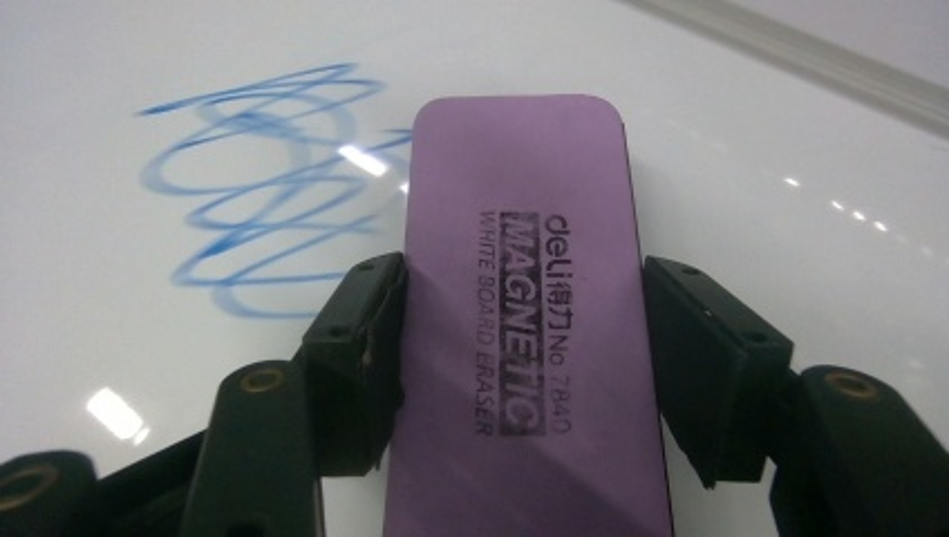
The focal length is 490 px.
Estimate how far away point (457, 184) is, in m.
0.097
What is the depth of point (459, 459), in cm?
8.0
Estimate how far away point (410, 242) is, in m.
0.093
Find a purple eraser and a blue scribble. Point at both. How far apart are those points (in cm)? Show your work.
Purple eraser: pixel (524, 457), depth ~ 8.0 cm
Blue scribble: pixel (242, 112), depth ~ 15.3 cm
Gap in the image plane ~ 11.4 cm
Depth gap = 15.3 - 8.0 = 7.3 cm
Straight-line distance = sqrt(gap in the image plane**2 + depth gap**2) = sqrt(11.4**2 + 7.3**2) = 13.5 cm
